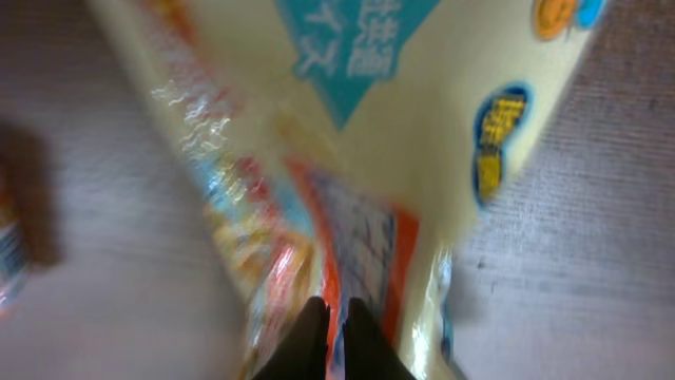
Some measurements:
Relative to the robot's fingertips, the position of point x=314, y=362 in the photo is lower.
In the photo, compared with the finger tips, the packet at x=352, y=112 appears higher.
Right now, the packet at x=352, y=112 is 6.2cm from the gripper tips.
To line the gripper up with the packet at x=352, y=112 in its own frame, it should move 0.6cm to the right and 4.7cm up.
